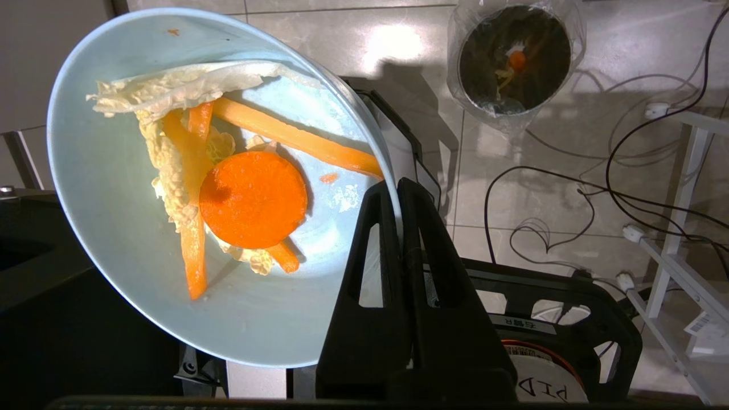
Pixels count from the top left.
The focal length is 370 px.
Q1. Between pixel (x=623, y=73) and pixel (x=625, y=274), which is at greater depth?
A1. Pixel (x=625, y=274).

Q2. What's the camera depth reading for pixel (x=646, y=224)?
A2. 105.8 cm.

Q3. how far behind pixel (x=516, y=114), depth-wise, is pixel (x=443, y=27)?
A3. 25.2 cm.

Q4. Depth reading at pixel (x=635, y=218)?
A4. 105.7 cm.

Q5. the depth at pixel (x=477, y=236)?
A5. 117.1 cm.

